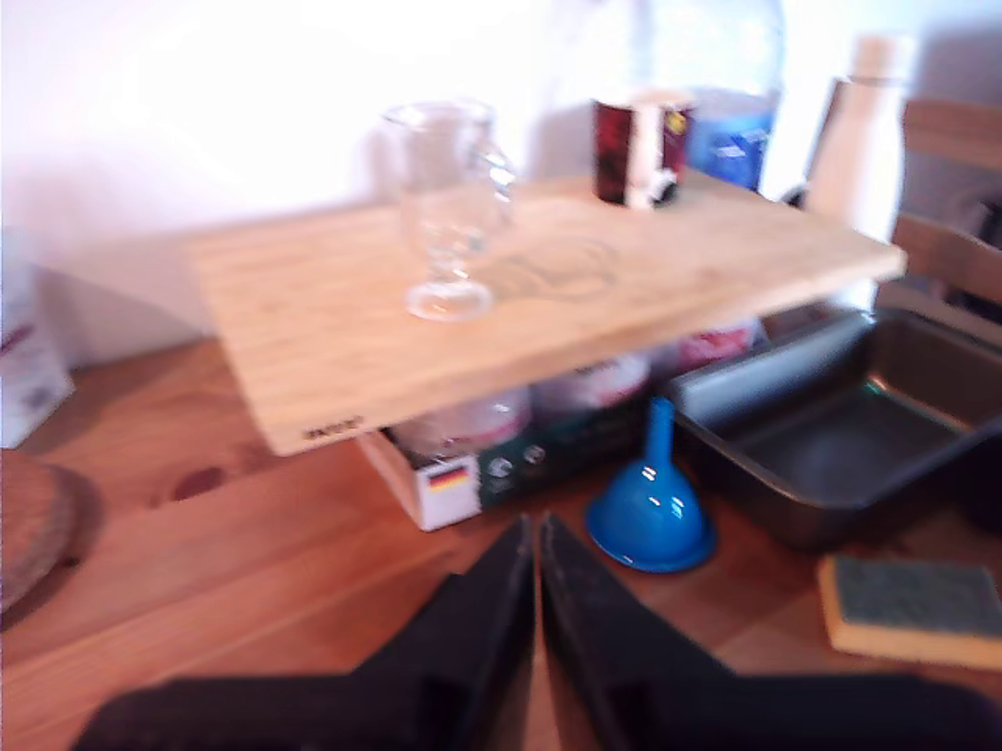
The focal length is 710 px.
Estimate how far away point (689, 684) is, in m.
0.057
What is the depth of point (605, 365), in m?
0.447
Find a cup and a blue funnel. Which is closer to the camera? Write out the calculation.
Cup: pixel (642, 132), depth ≈ 56.4 cm
Blue funnel: pixel (648, 523), depth ≈ 42.5 cm
Comparison: 42.5 < 56.4
Closer to the camera: blue funnel
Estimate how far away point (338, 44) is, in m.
0.600
